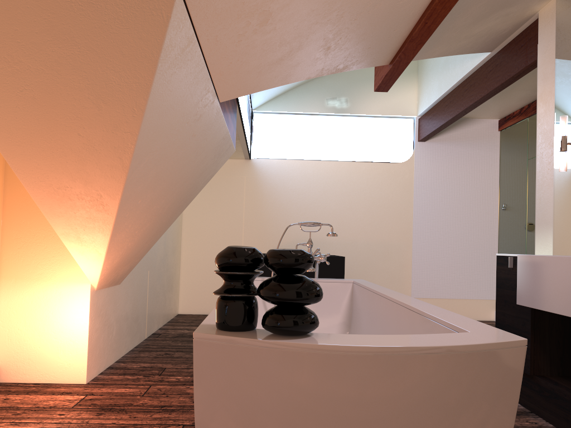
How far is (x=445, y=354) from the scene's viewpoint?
3.55 ft

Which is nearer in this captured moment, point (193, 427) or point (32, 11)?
point (32, 11)

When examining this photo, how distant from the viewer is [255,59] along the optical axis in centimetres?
214

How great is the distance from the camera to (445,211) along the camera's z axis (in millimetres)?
6109

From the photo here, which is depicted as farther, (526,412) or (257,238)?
(257,238)

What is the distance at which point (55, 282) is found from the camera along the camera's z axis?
2968 mm

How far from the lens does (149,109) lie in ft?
5.76

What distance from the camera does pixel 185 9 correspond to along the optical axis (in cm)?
147

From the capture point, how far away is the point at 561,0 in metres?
3.14

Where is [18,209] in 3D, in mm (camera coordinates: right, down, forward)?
(-1605, -147, 2972)

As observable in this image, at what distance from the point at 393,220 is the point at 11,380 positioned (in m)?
4.44

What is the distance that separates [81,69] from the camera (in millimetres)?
1586

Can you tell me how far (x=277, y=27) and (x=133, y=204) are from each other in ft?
3.57

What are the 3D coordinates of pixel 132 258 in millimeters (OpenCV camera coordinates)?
(-1021, 168, 3309)

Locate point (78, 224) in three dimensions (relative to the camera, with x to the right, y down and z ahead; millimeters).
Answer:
(-1000, -46, 2385)

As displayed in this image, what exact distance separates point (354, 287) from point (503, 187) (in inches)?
150

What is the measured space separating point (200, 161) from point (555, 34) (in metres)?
2.43

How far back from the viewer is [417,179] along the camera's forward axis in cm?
612

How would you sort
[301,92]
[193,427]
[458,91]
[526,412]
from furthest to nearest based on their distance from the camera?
[301,92], [458,91], [526,412], [193,427]

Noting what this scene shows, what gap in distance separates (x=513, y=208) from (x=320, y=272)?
254 centimetres

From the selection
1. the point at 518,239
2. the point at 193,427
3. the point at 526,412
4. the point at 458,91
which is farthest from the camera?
the point at 518,239

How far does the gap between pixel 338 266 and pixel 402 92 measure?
2.62 meters

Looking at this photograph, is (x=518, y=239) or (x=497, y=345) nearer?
(x=497, y=345)
